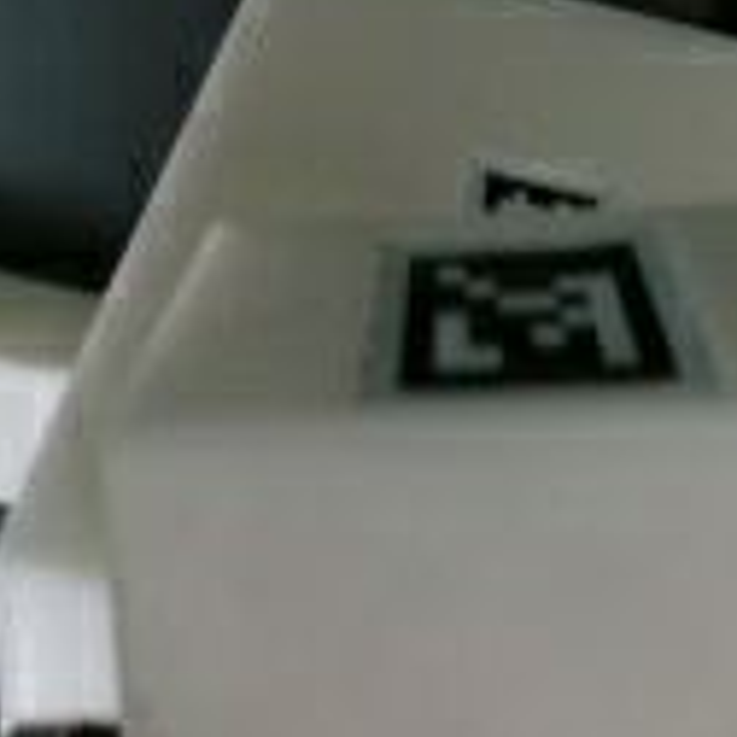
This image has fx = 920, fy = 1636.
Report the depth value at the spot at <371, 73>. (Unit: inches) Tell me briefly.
6.9 inches from the camera.
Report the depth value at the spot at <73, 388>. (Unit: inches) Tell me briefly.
4.4 inches from the camera.
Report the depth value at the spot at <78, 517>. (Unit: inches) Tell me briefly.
3.9 inches from the camera.
